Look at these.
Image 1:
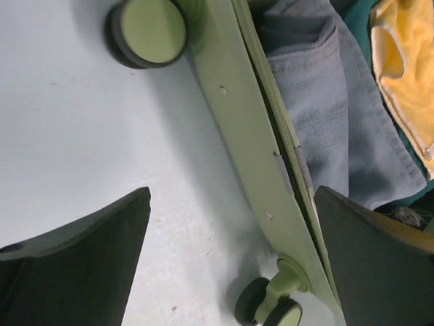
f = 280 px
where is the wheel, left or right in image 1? Left
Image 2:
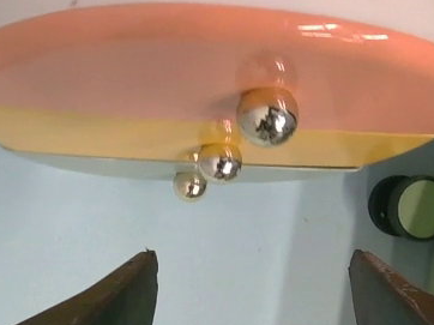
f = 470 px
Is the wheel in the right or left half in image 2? Right
